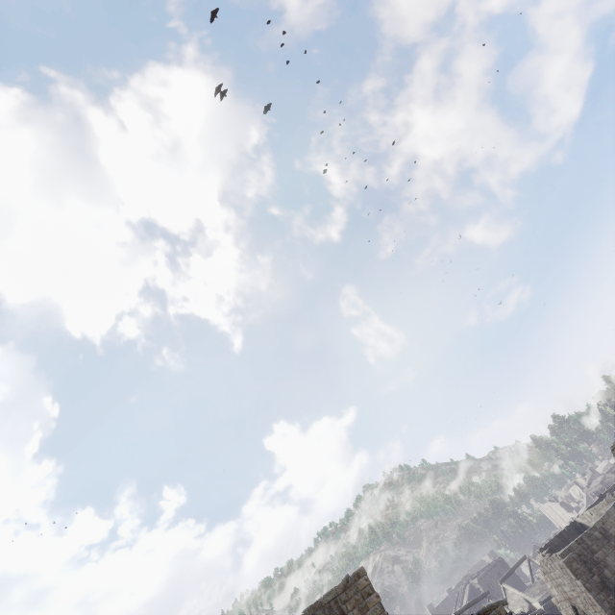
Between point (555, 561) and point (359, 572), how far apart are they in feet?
57.1

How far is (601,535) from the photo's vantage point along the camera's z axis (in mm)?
23750

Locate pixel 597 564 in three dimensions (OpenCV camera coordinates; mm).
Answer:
(21229, 18835, 22531)

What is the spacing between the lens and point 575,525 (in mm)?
32094

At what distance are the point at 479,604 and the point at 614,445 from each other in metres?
66.9

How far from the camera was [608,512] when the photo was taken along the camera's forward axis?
81.7ft

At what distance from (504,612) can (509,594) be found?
98.8ft

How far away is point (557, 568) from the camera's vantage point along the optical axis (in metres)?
23.1

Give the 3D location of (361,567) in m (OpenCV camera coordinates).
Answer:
(3.15, 15.06, 17.81)

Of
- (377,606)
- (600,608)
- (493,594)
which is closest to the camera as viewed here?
(377,606)

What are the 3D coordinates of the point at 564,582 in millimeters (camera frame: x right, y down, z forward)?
(19592, 20984, 23438)

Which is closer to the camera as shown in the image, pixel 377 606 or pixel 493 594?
pixel 377 606

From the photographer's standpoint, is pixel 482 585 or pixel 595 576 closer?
pixel 595 576

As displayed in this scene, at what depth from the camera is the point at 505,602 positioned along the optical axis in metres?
16.9

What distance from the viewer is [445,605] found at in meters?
59.4

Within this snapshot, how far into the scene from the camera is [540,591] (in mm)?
34000

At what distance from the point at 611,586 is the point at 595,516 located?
11.1 metres

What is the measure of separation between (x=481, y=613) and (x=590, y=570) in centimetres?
1268

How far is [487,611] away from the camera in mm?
16703

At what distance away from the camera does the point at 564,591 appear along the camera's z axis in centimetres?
2372

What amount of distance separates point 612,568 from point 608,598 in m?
2.27

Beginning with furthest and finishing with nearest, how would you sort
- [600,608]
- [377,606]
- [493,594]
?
[493,594] → [600,608] → [377,606]

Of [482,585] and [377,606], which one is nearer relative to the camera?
[377,606]
